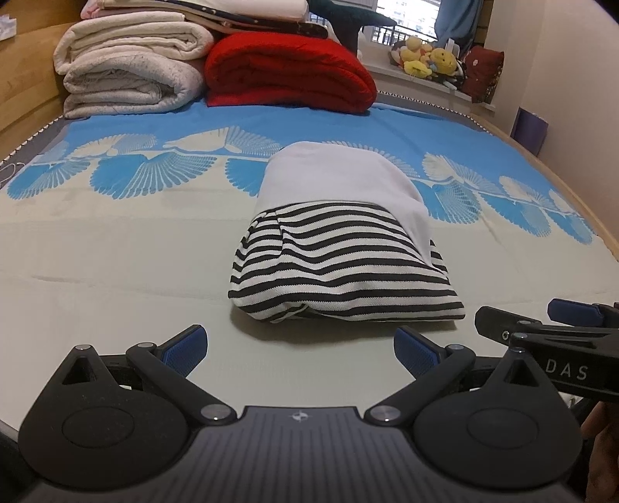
<question>Measure how much further back the point at (136, 224) is relative to the bed sheet at (116, 271). [centimeters] Number only.</question>
<answer>6.4</answer>
<question>closer to camera: the folded garment at (341, 267) or the point at (498, 76)?</question>
<answer>folded garment at (341, 267)</answer>
<question>Which lies at a shorter distance from the camera: the point at (461, 117) or the red blanket at (290, 74)?</question>
<answer>red blanket at (290, 74)</answer>
<question>Out of the point at (196, 146) and the point at (104, 178), which one is the farther away?</question>
<answer>point at (196, 146)</answer>
<question>In this picture, how far from the camera is the point at (543, 207), in centimeters? Number only.</question>
<answer>64.8</answer>
<question>What's the depth to the point at (266, 209), in centimeters? Number only.</question>
<answer>32.7</answer>
<question>how far between the folded garment at (341, 267) and the bed sheet at (116, 271)
[centimeters] Number only.</question>
<answer>26.9</answer>
